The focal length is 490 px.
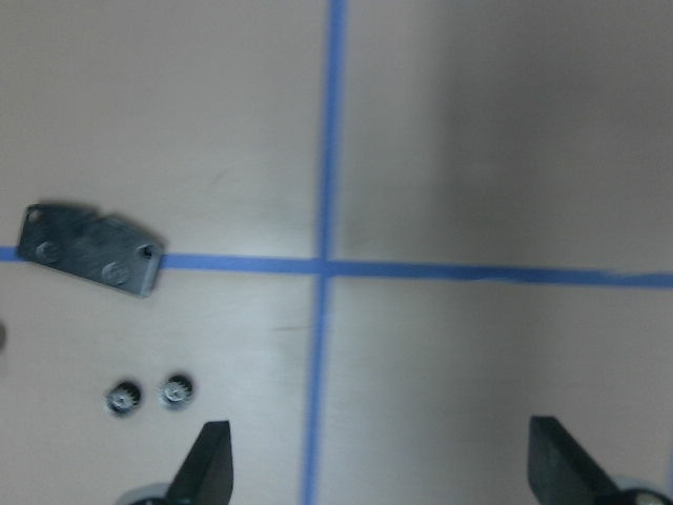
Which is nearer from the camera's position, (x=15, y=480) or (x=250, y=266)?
(x=250, y=266)

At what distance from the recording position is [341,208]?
0.308m

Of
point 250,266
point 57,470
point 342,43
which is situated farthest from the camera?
point 57,470

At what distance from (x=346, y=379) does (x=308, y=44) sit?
213 mm

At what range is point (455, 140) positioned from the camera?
299 mm

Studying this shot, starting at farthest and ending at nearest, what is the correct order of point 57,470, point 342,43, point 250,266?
1. point 57,470
2. point 250,266
3. point 342,43

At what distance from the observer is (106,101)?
1.001 feet

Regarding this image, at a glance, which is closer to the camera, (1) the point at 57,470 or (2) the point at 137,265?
(2) the point at 137,265

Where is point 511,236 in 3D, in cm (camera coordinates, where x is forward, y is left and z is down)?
(30.5, -10.8, -1.1)

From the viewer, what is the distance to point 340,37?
29.3 cm

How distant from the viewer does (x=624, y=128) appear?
293 mm

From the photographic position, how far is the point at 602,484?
0.360ft

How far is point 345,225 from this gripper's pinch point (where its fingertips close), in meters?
0.168

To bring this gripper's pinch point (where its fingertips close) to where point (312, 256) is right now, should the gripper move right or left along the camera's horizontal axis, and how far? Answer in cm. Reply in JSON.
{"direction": "left", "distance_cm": 2.9}

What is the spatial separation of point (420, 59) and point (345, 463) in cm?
26.6

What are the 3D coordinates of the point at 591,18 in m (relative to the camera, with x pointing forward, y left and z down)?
(0.285, -0.148, -0.138)

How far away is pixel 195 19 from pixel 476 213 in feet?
0.686

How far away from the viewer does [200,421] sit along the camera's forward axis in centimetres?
33.2

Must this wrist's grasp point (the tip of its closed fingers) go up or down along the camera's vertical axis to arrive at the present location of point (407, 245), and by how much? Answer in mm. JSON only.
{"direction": "up", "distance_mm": 63}

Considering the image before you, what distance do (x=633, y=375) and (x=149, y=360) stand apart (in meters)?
0.318

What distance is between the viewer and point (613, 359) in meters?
0.313

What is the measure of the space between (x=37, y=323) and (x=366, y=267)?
8.87 inches

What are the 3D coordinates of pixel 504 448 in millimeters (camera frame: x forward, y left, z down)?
(325, -110, 129)

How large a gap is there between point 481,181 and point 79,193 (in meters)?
0.256

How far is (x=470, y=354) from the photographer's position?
317mm

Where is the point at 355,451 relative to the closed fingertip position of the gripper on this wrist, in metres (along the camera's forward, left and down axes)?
(0.170, 0.001, 0.076)

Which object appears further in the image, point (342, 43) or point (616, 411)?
point (616, 411)
